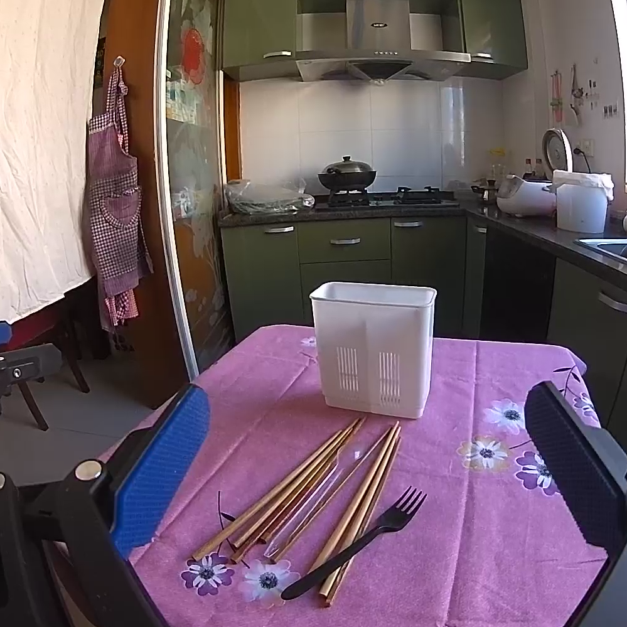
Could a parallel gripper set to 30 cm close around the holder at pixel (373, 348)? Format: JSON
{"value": true}

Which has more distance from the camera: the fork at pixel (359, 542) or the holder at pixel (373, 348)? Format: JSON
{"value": "holder"}

